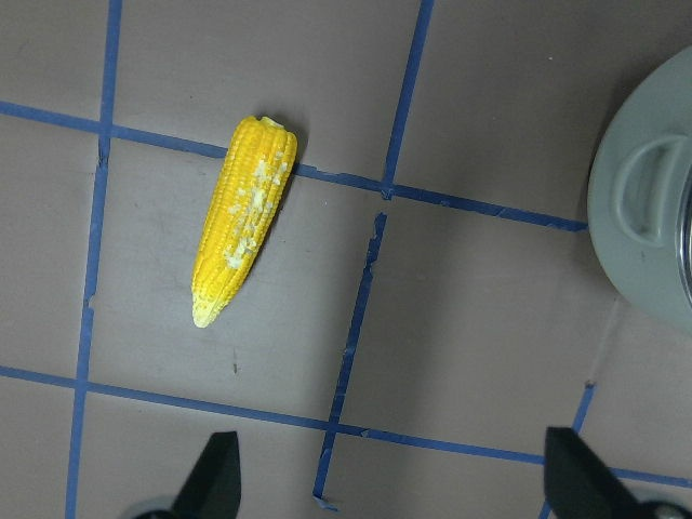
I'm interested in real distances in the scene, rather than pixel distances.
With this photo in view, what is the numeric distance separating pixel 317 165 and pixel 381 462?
29.6 centimetres

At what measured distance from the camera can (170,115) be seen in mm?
410

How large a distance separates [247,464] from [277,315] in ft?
0.52

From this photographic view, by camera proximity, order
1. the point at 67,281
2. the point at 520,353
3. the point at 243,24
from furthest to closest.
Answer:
the point at 520,353, the point at 67,281, the point at 243,24

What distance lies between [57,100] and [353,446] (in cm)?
40.3

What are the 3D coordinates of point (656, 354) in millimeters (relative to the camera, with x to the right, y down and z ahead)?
(296, 89, 481)

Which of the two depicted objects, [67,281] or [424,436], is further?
[424,436]

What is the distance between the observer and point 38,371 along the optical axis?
461 millimetres

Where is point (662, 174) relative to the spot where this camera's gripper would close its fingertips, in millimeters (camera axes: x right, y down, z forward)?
(196, -115, 172)

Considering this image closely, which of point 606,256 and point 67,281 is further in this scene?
point 67,281

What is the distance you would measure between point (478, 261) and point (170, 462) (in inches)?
13.92

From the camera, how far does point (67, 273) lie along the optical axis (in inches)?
17.29

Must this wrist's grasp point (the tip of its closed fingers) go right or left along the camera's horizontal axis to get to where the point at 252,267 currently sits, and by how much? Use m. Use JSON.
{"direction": "left", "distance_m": 0.098}

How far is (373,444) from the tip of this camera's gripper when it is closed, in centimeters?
35.6

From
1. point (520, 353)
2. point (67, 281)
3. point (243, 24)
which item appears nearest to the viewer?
point (243, 24)

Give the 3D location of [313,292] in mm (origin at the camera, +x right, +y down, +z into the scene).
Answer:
(-32, 28, 452)

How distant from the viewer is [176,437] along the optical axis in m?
0.48

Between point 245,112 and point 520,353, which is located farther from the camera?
point 520,353

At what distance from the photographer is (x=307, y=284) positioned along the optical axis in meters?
0.45

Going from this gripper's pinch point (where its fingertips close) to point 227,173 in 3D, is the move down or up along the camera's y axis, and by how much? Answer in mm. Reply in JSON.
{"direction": "up", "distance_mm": 125}

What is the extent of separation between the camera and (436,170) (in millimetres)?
429

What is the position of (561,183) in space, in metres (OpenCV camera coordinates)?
(0.185, -0.068, 0.436)

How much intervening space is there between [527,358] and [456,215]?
0.16 metres

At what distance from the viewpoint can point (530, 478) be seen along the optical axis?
51.1 centimetres

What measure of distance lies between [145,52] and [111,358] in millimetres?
269

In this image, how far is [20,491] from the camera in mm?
492

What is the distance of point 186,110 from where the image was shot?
0.41 m
